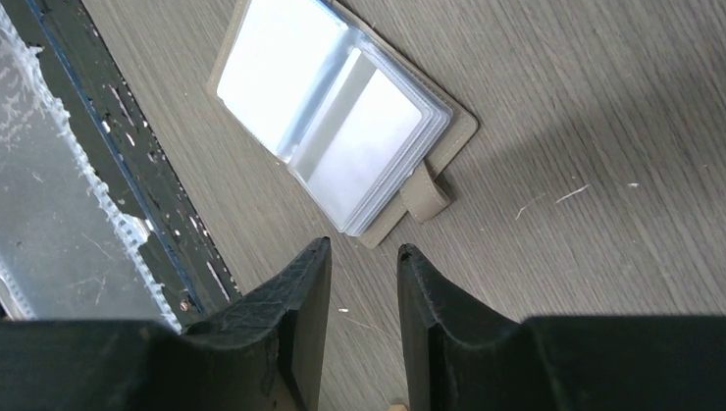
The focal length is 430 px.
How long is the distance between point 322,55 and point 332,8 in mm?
24

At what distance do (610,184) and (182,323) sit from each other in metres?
0.380

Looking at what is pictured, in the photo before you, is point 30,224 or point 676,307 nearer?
point 676,307

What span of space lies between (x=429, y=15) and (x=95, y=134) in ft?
1.082

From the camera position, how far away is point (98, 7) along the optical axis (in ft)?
1.083

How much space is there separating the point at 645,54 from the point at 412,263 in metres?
0.133

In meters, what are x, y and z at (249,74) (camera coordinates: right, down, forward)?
(-0.069, -0.080, 0.259)

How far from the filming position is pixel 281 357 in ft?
0.226

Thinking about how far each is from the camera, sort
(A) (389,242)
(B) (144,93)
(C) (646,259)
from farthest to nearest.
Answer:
(B) (144,93) > (A) (389,242) > (C) (646,259)

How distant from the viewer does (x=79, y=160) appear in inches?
16.27

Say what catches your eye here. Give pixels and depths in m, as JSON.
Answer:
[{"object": "black base rail", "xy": [108, 136], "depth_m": 0.379}, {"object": "card holder", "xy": [323, 121], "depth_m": 0.241}]

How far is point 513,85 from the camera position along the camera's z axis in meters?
0.194

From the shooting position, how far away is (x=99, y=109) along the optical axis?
373 millimetres

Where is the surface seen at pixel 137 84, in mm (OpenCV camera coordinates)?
(-178, -96, 336)

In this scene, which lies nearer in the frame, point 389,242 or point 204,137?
point 389,242

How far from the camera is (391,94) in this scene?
210mm

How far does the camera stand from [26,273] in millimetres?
582

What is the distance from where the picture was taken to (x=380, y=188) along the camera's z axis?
23.0 centimetres
